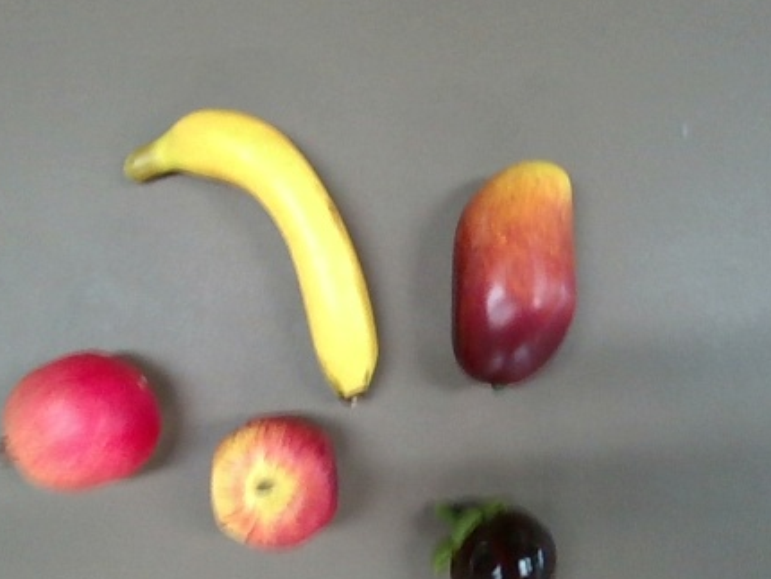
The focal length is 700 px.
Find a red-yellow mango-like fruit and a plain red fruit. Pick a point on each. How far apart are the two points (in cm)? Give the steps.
Red-yellow mango-like fruit: pixel (513, 273), depth ~ 35.2 cm
Plain red fruit: pixel (81, 420), depth ~ 35.0 cm
Difference in the image plane ~ 23.1 cm
Depth difference = 35.2 - 35.0 = 0.2 cm
Straight-line distance = sqrt(difference in the image plane**2 + depth difference**2) = sqrt(23.1**2 + 0.2**2) = 23.1 cm
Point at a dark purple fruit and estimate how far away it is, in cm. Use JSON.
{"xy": [502, 558], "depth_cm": 36.2}
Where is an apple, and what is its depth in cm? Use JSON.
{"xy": [275, 483], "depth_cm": 35.4}
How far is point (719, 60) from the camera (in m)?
0.395
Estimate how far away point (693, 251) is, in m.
0.400
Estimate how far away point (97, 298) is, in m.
0.415
